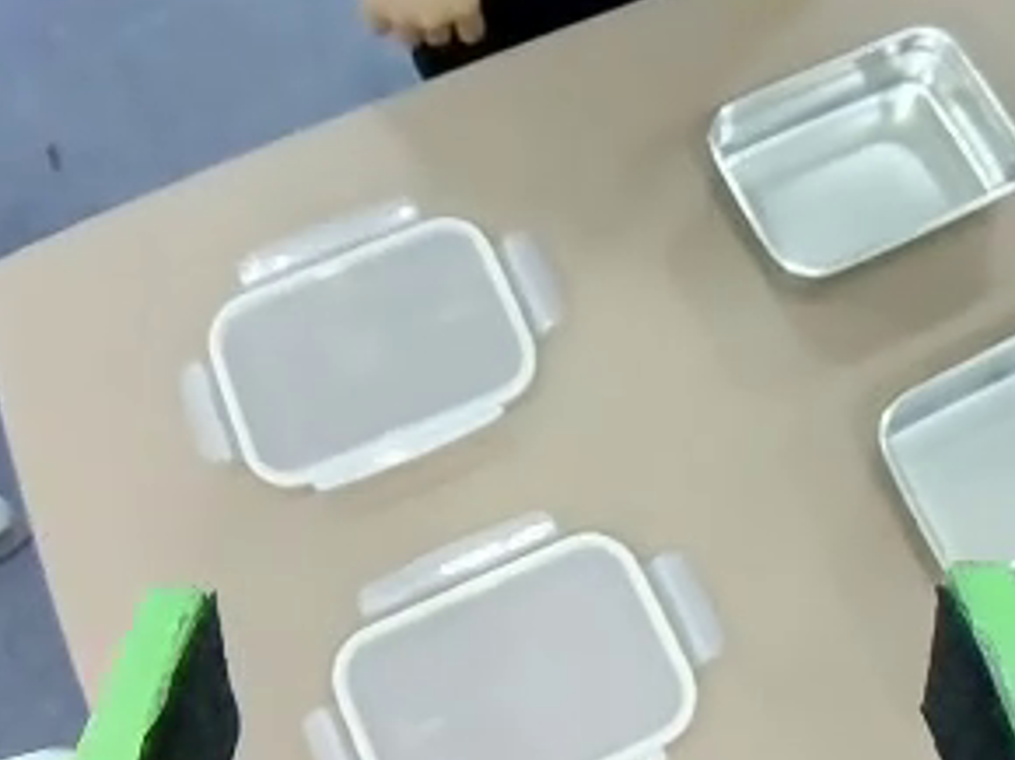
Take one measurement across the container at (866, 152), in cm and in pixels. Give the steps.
Physical size ≈ 12.4 cm
Edges: (829, 65), (908, 240)
Size in pixels = sqrt((908 - 829)^2 + (240 - 65)^2) = 192 px
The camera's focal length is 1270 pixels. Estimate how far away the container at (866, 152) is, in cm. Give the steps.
Distance from the camera = focal length * physical size / size in pixels = 1270 * 12.4 / 192 = 82.0 cm
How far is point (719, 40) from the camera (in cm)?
85.8
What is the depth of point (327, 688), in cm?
69.1
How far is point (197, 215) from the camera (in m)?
0.809
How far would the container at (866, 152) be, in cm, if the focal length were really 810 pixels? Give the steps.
Distance from the camera = focal length * physical size / size in pixels = 810 * 12.4 / 192 = 52.3 cm
